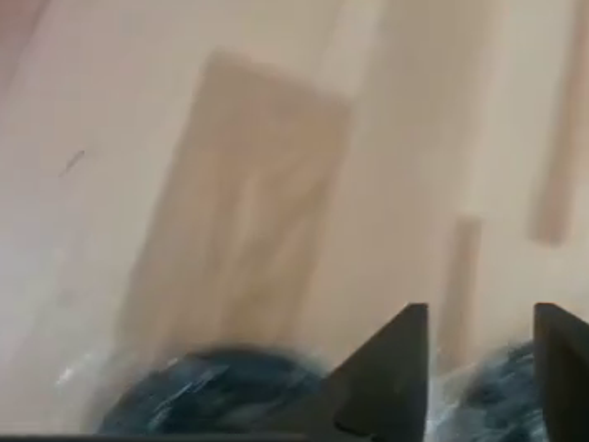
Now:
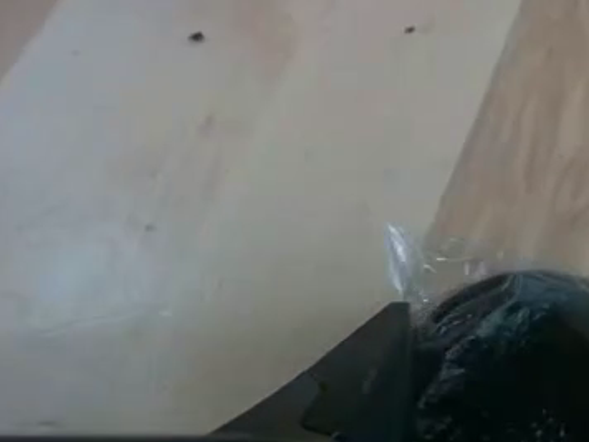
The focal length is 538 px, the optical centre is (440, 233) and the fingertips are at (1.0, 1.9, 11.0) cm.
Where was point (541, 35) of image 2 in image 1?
[212, 138]
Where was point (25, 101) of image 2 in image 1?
out of view
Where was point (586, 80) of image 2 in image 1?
[260, 172]
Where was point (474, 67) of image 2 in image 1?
[145, 180]
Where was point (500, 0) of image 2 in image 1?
[168, 113]
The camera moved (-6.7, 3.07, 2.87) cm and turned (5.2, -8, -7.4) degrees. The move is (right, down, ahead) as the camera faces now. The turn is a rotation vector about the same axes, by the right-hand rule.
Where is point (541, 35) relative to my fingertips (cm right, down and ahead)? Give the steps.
In image 1: (212, 138)
Lens distortion: small
With the camera's turn undone = (212, 138) rotated by (-5.2, 8, 7.4) degrees = (308, 169)
Shift in x = 308 - 541 = -233 px
Pixels from centre = 308 - 440 = -132 px
Depth = (focal length · move right - pixels from centre · move ahead) / shift = (538 · (-6.7) - (-132) · 2.87) / (-233) = (-3604.6 - (-378.84)) / (-233) = -3225.76 / (-233) = 13.8 cm
Right of the camera = (x - centre x) · depth / focal length = (541 - 440) · 13.8 / 538 = 2.6 cm
Down from the camera = (y - centre y) · depth / focal length = (35 - 233) · 13.8 / 538 = -5.1 cm
Offset = (right, down, depth) - fingertips = (2.6, -5.1, 13.8) - (1.0, 1.9, 11.0) = (1.6, -7.0, 2.8) cm
Is that point where the fingertips would close? no
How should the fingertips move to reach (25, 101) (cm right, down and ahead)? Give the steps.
In image 1: out of view, so can't triangulate
Estimated depth ≈ 9.9 cm
Right of the camera ≈ -7.8 cm
Down from the camera ≈ -2.5 cm
Offset = (right, down, depth) - fingertips = (-7.8, -2.5, 9.9) - (1.0, 1.9, 11.0) = (-8.8, -4.4, -1.1) cm
Is that point where the fingertips would close? no
